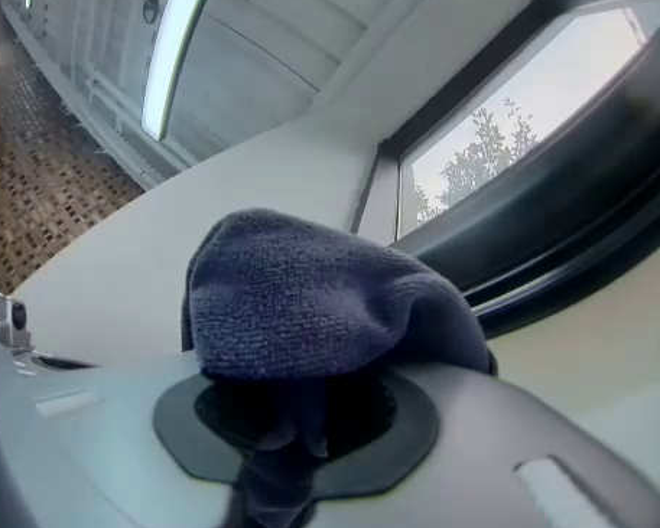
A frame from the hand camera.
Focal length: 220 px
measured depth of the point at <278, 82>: 39 in
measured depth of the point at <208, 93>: 43 in
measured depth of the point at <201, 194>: 10 in
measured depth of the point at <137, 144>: 51 in
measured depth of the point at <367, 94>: 30 in
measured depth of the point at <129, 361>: 6 in
